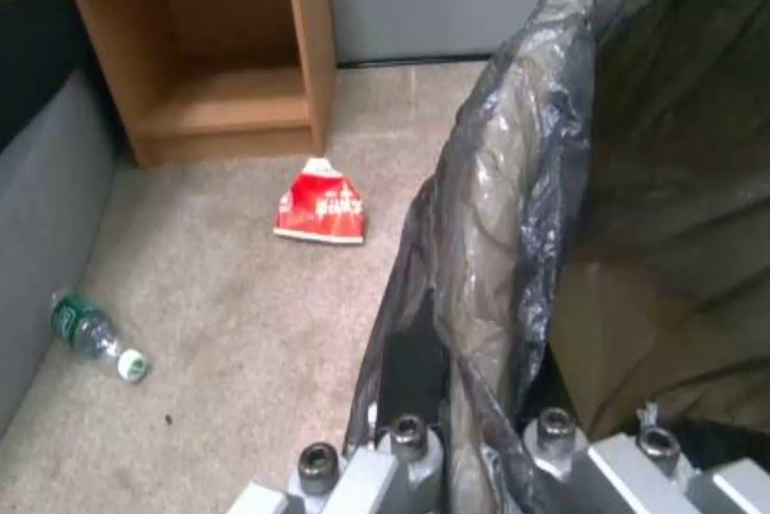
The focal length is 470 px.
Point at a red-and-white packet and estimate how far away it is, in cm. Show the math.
Pixel: (322, 203)
Edge pixels: (284, 195), (361, 205)
Span in the image = sqrt((361 - 284)^2 + (205 - 195)^2) = 78 px
Physical span ≈ 14.6 cm
Depth = focal length * physical span / span in the image = 470 * 14.6 / 78 = 88.0 cm
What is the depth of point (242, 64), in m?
1.125
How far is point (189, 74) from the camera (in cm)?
109.8
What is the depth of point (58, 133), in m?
0.737
